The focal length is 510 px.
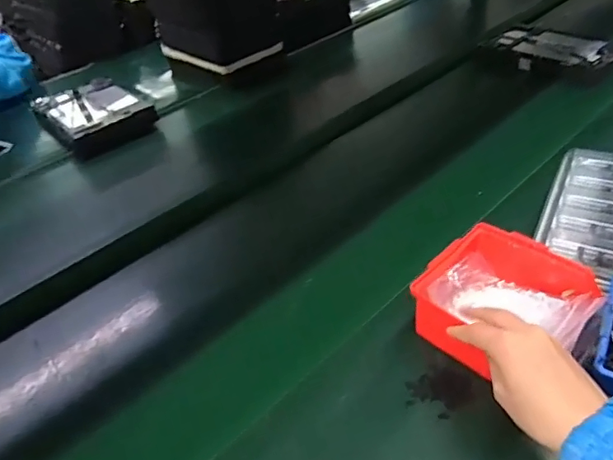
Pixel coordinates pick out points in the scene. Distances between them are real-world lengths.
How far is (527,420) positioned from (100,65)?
1.08 meters

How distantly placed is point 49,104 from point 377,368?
791 mm

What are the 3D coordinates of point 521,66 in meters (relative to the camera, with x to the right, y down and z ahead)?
(0.388, -0.295, 0.892)

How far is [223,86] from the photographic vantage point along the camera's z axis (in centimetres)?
100.0

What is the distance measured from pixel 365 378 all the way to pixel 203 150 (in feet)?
2.33

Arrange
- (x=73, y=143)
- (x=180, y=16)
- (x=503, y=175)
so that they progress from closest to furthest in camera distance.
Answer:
(x=503, y=175) → (x=73, y=143) → (x=180, y=16)

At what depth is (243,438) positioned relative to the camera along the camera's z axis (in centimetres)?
44.1

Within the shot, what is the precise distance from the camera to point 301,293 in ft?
1.83

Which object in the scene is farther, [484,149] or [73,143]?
[73,143]

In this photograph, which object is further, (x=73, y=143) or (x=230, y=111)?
(x=230, y=111)

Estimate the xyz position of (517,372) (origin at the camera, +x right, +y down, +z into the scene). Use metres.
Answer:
(0.146, 0.098, 0.341)

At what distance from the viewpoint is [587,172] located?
0.58m

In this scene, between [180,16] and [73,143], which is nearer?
[73,143]

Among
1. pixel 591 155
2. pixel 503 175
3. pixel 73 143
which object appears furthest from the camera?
pixel 73 143

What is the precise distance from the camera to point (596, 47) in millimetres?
856

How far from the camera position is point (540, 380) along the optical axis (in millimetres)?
333

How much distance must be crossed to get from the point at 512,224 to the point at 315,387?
14.74 inches

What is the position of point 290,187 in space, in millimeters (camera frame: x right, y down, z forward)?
(-25, -68, 809)

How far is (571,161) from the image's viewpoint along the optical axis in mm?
600

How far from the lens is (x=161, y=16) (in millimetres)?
1006

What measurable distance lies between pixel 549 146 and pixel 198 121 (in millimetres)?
654

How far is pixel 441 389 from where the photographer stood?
1.470 feet

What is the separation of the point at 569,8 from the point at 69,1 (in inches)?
49.24
